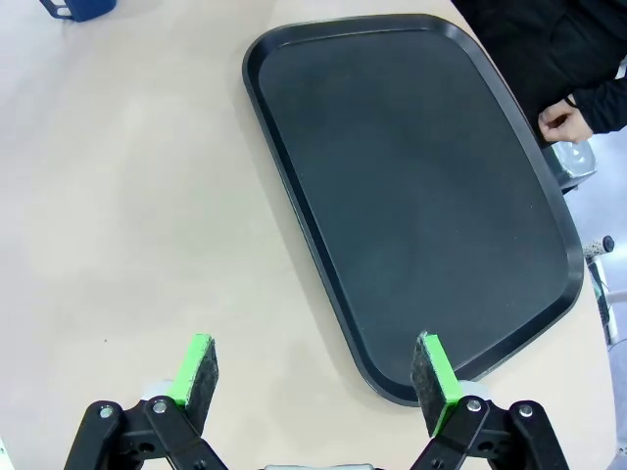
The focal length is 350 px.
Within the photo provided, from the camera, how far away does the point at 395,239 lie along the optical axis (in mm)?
268

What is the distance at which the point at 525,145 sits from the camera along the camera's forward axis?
0.31 m

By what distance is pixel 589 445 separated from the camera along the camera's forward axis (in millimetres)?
262

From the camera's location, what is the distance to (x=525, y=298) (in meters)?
0.28

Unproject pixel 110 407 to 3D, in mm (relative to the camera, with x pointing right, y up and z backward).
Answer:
(-61, -49, -84)

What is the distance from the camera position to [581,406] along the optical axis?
10.60 inches

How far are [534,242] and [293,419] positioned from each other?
26.6 cm

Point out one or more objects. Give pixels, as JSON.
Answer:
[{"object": "blue mug", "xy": [79, 9]}]

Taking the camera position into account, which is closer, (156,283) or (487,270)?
(156,283)

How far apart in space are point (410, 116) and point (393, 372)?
0.22 m

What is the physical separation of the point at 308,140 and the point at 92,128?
0.19 m

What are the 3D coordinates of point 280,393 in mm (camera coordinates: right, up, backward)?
(-24, -106, -232)

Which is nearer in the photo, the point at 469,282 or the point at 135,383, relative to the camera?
the point at 135,383

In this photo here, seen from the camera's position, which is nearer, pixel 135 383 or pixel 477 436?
pixel 477 436

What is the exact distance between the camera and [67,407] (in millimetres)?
200

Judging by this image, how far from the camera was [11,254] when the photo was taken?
0.21m

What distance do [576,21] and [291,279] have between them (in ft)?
1.59

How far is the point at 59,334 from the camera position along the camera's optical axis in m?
0.21
